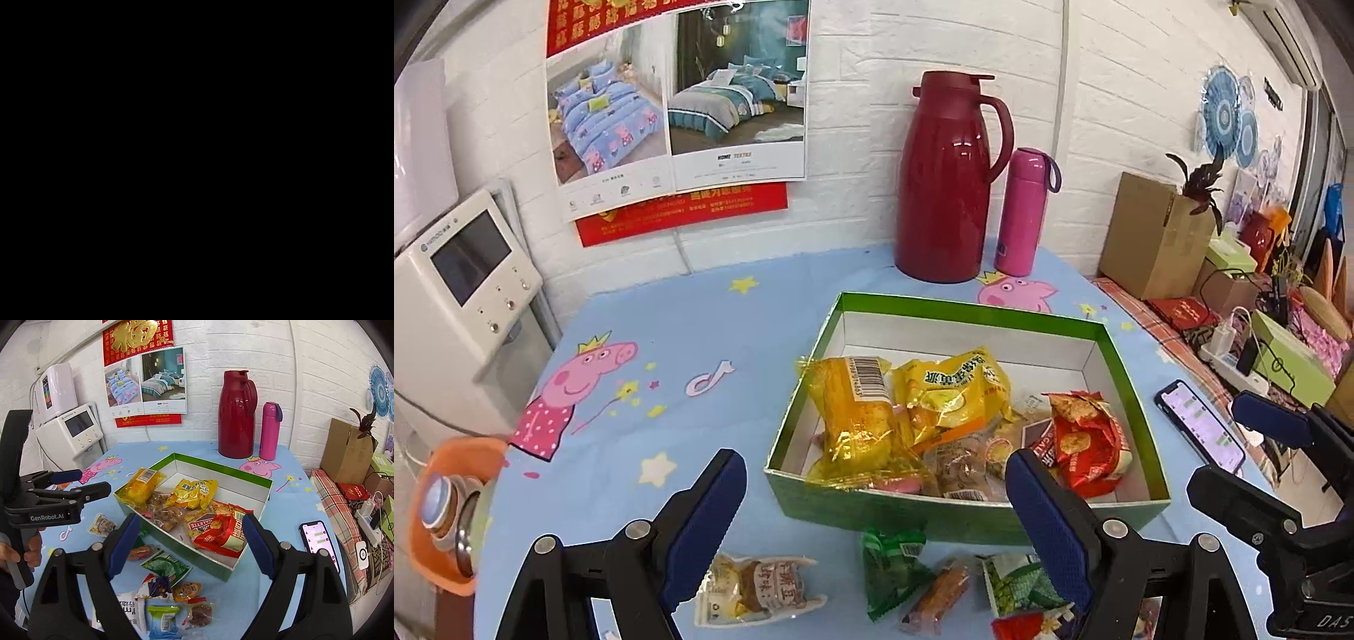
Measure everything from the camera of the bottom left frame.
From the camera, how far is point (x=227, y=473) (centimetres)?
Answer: about 35.4 cm
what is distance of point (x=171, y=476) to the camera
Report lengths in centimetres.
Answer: about 44.8 cm
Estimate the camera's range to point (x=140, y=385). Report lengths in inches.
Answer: about 21.3 in
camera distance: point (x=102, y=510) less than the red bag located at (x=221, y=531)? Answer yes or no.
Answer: no
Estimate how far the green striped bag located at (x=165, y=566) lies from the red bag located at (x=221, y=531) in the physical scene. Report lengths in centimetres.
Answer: about 10.5 cm
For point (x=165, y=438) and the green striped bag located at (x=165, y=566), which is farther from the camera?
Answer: point (x=165, y=438)
